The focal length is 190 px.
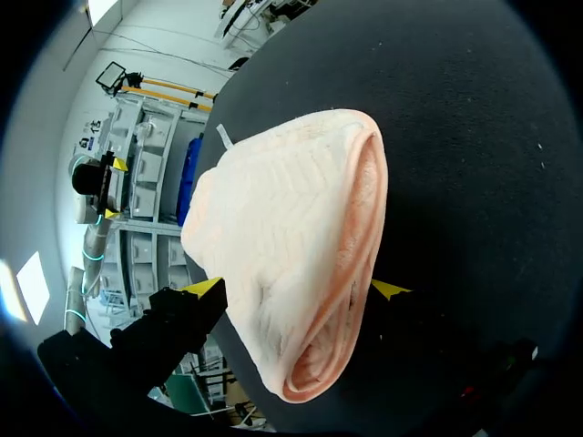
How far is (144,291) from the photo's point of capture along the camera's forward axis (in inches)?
57.42

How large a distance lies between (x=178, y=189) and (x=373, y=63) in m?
2.07

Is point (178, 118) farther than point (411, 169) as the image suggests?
Yes

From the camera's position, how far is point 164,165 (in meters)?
1.34

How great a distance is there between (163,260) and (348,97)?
2108 mm

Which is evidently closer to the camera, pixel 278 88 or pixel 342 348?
pixel 342 348

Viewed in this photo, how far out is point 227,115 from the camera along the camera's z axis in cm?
39.6

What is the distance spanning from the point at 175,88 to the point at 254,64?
1.83 metres

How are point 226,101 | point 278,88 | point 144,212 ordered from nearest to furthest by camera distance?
point 278,88 < point 226,101 < point 144,212

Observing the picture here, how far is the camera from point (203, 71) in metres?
1.49

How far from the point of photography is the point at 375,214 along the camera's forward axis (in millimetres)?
92

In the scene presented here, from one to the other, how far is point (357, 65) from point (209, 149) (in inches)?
18.63

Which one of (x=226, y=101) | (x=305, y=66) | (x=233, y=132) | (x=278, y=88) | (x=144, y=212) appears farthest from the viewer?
(x=144, y=212)

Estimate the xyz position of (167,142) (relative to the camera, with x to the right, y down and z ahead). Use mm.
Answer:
(-1122, -644, 1307)

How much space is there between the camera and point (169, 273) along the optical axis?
63.94 inches

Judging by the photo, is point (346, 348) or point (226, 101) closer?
point (346, 348)

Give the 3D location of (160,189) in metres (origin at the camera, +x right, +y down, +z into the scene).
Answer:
(-1.181, -0.232, 1.366)

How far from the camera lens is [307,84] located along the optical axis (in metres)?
0.17

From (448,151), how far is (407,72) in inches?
2.53

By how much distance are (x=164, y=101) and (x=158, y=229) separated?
1.23m

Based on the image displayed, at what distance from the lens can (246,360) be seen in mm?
217

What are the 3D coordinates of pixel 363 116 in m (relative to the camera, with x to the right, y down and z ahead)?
(0.044, -0.064, 0.107)

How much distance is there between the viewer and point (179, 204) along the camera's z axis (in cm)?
156.9
